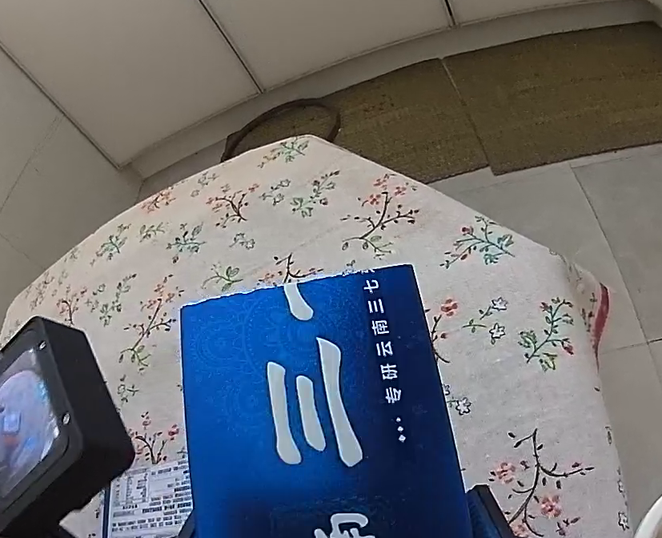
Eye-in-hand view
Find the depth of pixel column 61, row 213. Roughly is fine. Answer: 89 cm
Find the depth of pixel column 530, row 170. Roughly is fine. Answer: 68 cm
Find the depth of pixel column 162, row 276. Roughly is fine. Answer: 41 cm
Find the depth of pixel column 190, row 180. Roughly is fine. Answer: 48 cm
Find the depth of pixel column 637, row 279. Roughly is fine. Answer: 51 cm
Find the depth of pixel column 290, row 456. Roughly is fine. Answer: 9 cm
